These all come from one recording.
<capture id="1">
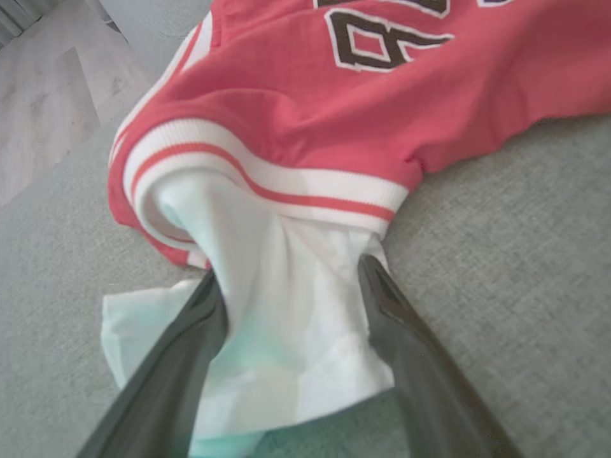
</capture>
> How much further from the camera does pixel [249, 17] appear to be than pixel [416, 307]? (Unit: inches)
2.6
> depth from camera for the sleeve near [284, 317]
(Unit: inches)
3.7
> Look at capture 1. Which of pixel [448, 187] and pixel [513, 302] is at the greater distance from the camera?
pixel [448, 187]
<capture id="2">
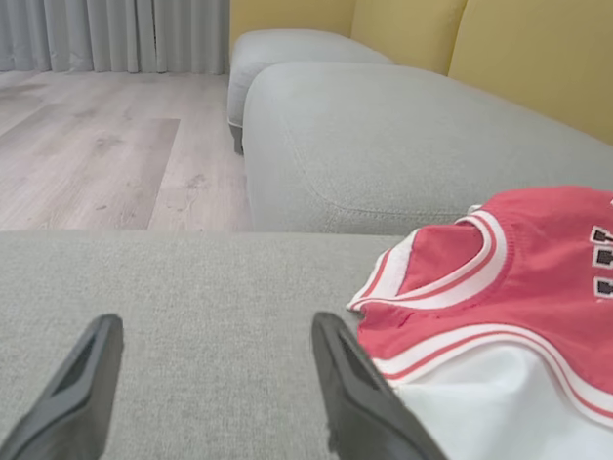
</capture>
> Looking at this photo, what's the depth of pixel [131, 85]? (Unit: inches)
117.1
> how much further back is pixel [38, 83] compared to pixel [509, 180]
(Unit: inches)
87.0
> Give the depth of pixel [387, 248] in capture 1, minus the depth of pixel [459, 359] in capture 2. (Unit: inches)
-4.6
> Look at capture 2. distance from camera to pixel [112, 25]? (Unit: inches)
129.5
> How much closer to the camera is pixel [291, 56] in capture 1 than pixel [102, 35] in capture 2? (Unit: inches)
124.9
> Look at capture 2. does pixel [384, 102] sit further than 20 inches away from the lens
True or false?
true
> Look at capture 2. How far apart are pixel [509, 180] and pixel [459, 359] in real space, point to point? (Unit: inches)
18.7
